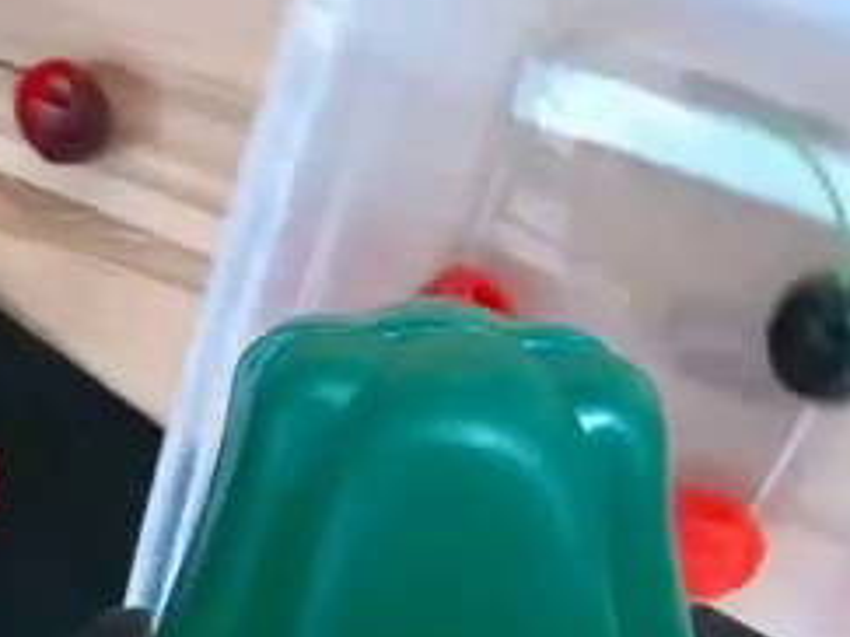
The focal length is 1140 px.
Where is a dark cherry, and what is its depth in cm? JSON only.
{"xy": [837, 341], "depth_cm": 20.6}
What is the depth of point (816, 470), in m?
0.24
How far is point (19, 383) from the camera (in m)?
0.30
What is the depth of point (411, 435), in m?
0.08
